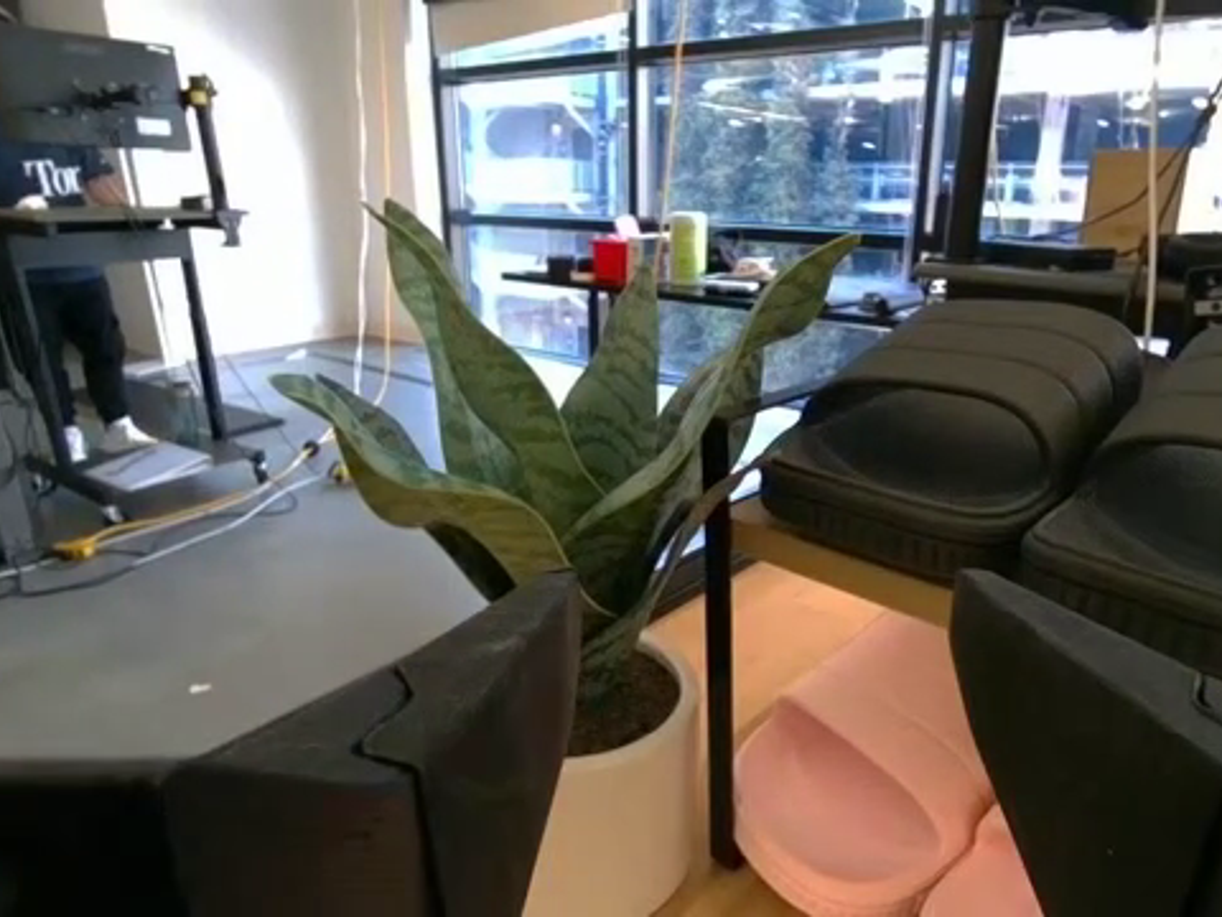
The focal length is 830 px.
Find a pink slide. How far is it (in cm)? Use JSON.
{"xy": [861, 785], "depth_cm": 33.5}
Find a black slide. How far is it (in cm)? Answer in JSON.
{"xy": [940, 441], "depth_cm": 25.0}
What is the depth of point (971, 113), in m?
1.17
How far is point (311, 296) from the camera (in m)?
4.60
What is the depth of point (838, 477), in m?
0.23
